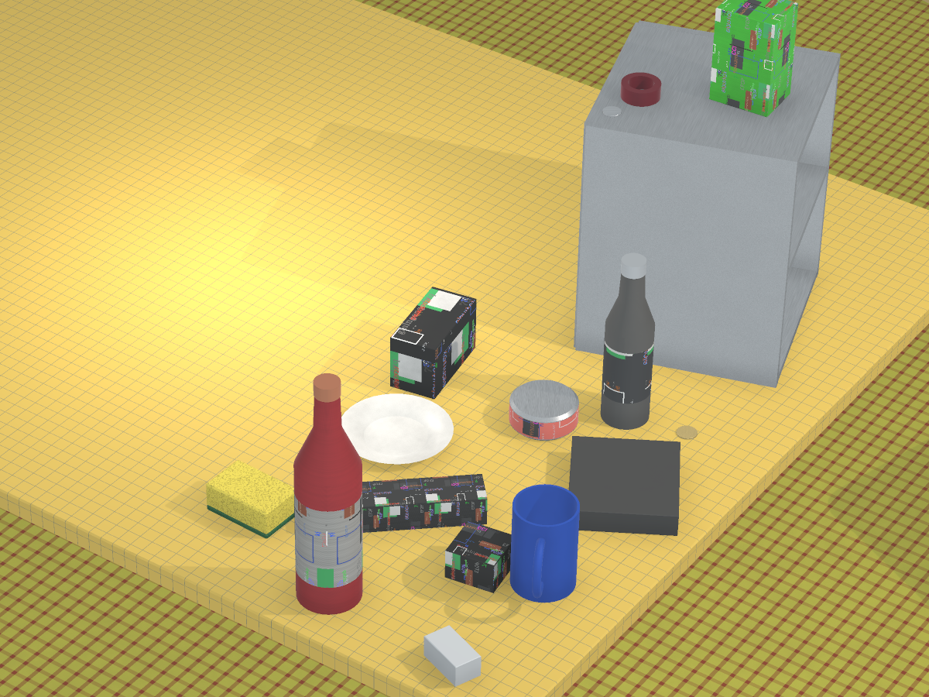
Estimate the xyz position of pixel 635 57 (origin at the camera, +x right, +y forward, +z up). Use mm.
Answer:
(212, 3921, 361)

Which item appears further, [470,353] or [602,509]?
[470,353]

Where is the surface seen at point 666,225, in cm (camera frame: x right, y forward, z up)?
(24.5, 383.9, 14.9)

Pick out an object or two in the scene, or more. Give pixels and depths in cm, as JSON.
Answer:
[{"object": "mug", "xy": [544, 543], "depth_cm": 353.1}]

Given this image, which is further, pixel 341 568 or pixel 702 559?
pixel 702 559

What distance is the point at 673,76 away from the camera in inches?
153.03

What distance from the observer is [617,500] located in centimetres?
369.6

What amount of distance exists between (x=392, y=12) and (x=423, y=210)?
84.58 inches

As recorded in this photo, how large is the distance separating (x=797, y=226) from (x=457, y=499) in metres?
0.583

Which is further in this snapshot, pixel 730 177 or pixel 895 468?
pixel 895 468

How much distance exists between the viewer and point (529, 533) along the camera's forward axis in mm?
3539

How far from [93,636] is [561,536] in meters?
1.442

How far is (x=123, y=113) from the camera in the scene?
4423 millimetres

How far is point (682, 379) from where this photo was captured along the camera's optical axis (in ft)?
12.929

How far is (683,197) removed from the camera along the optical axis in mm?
3809

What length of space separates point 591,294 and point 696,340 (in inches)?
5.62

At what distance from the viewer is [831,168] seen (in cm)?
588.9

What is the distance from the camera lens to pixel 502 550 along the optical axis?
3602mm
